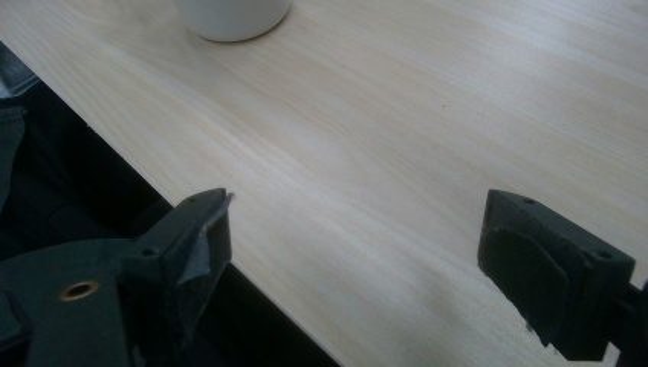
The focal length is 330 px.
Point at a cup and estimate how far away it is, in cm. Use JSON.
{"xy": [225, 20], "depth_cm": 19.0}
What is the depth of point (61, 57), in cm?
20.7
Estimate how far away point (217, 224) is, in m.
0.088
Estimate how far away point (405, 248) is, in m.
0.133
